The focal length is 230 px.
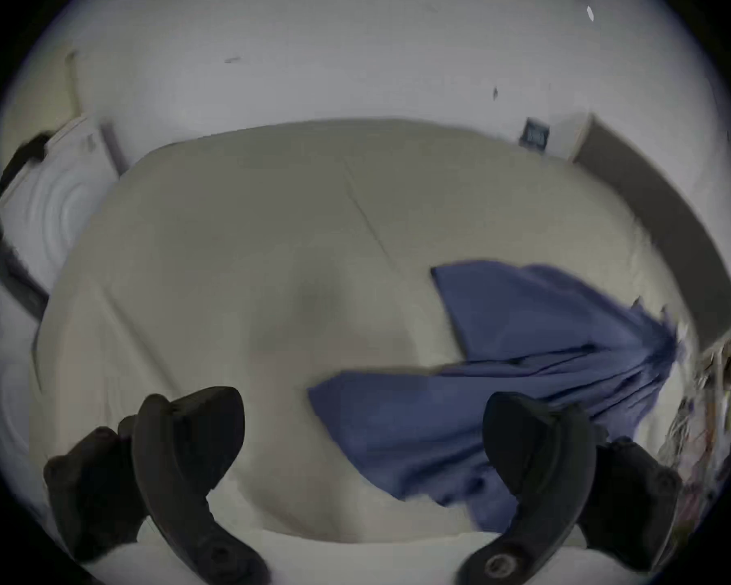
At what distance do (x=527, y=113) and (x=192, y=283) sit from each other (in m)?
1.275

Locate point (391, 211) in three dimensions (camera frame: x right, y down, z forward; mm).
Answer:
(36, -113, 307)

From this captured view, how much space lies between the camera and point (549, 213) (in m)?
0.350

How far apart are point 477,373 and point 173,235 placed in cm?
44.4

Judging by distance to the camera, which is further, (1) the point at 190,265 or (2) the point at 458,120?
(2) the point at 458,120

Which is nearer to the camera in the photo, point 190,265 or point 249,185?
point 190,265

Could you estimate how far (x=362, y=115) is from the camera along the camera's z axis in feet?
2.176

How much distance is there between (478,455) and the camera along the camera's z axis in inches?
5.86

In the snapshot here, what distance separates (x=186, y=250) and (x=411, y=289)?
1.000 feet

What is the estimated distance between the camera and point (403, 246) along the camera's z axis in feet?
0.889

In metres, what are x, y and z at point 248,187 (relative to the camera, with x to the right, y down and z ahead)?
(-0.202, -0.180, 0.337)

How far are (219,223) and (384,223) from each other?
0.787 feet

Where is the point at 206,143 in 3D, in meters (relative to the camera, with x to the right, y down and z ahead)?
(-0.489, -0.452, 0.497)

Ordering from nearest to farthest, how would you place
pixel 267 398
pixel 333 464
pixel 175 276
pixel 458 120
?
pixel 333 464 → pixel 267 398 → pixel 175 276 → pixel 458 120

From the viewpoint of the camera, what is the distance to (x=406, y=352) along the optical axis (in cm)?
20.2

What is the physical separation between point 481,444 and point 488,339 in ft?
0.336

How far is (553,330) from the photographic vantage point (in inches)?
8.26

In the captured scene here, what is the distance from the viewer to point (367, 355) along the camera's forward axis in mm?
199

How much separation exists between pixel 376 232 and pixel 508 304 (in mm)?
179

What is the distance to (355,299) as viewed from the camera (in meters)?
0.229

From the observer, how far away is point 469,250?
27.4 cm

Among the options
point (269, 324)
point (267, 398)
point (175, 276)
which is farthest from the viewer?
point (175, 276)

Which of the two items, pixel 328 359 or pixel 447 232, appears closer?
pixel 328 359
